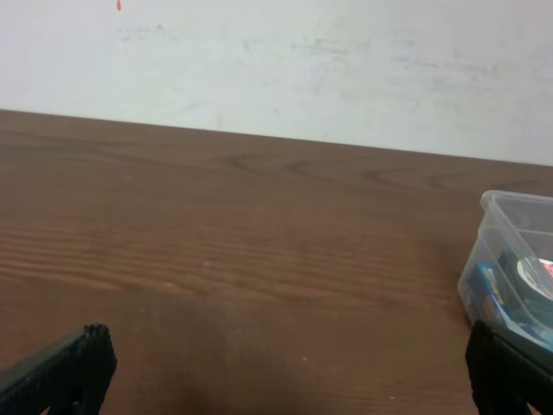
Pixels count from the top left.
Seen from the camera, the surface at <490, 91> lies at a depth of 22.3 in.
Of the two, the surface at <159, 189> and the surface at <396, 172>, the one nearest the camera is the surface at <159, 189>.
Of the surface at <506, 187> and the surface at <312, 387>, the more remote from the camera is the surface at <506, 187>.
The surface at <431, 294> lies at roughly 13.5 in from the camera.
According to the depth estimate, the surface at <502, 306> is 11.3 in from the camera.
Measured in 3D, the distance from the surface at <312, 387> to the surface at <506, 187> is 18.0 in.
